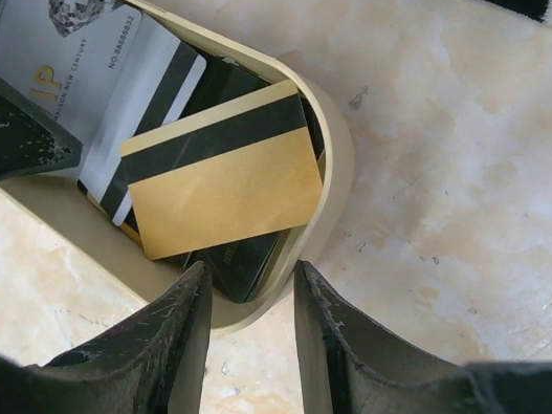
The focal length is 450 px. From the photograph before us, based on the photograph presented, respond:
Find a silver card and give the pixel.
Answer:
[72, 58]

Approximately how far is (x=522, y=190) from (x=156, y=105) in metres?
0.145

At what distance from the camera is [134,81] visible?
0.641 ft

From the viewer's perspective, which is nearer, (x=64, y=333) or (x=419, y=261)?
(x=419, y=261)

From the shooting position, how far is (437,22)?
16.4 cm

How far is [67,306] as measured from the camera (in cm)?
24.8

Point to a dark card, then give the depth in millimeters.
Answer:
(239,262), 185 millimeters

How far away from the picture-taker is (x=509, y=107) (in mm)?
157

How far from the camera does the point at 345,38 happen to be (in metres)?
0.177

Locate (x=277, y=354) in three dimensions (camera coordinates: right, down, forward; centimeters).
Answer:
(0.0, 6.5, 19.9)

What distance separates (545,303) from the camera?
15.8cm

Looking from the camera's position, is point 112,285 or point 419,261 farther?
point 112,285

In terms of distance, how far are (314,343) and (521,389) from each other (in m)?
0.064

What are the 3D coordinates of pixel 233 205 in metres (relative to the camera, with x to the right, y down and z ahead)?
(-0.017, 0.000, 0.180)

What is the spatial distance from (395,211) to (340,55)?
0.065m

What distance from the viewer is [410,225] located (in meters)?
0.173

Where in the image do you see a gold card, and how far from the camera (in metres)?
(228,184), 0.180 metres

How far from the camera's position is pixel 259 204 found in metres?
0.176

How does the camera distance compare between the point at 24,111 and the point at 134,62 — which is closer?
the point at 24,111
